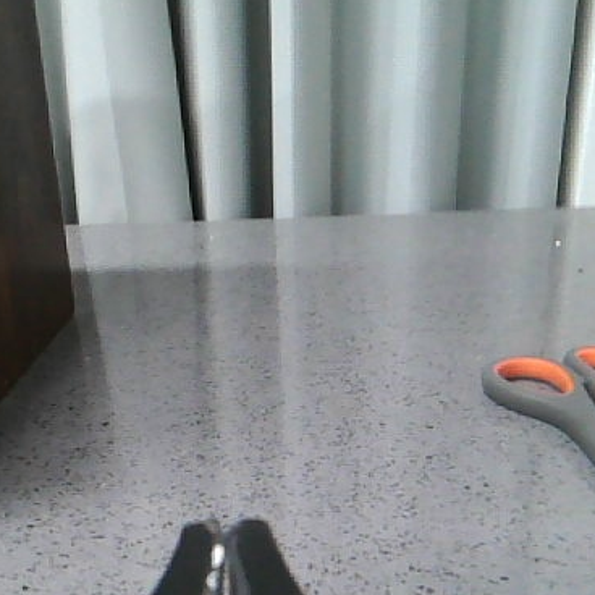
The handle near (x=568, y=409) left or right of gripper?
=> Right.
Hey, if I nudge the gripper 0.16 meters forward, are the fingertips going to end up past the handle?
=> No.
